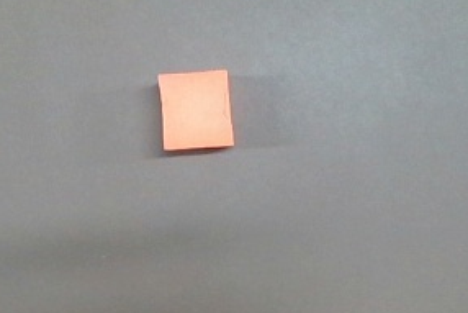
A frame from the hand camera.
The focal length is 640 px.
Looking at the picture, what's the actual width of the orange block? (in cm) Roughly 6 cm
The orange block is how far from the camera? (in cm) Roughly 54 cm
